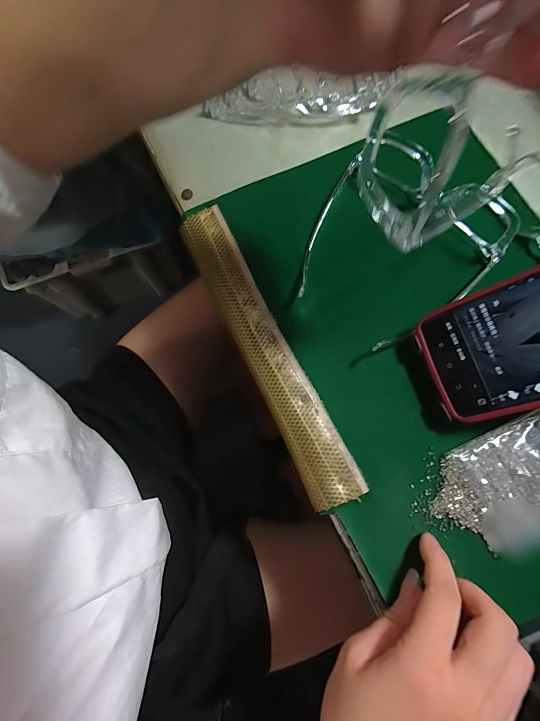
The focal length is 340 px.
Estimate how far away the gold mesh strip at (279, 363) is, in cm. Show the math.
Endpoints: (198, 212), (344, 504)
Real span ≈ 25.5 cm
Span in pixels = √((344 - 198)² + (504 - 212)²) = 326 px
Distance from the camera = focal length · real span / span in pixels = 340 · 25.5 / 326 = 26.6 cm
